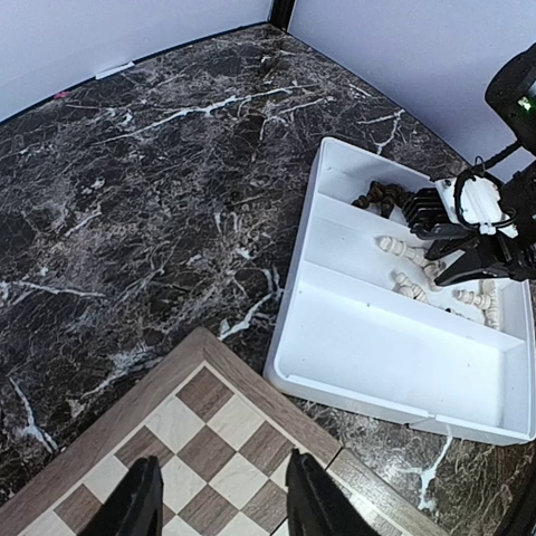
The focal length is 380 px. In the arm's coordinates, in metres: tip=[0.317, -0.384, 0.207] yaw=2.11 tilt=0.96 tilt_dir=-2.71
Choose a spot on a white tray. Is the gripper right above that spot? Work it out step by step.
White tray: at (361, 348)
Going straight down, the gripper lands at: (190, 473)
Offset right in the picture ≈ 0.148 m
Offset up in the picture ≈ 0.098 m
Picture right, in the arm's axes = (cos(yaw), sin(yaw)) = (cos(2.11), sin(2.11)) = (-0.513, 0.858)
Picture up, in the arm's axes = (-sin(yaw), cos(yaw)) = (-0.858, -0.513)
Move = offset right · picture right + offset up · picture up = 0.148 · (-0.513, 0.858) + 0.098 · (-0.858, -0.513) = (-0.160, 0.077) m
Target = tip + move = (0.317, -0.384) + (-0.160, 0.077) = (0.157, -0.307) m
Distance to move = √((-0.160)² + 0.077²) = 0.178 m
Lined up (within 0.02 m)? 0.178 ≥ 0.02, so no
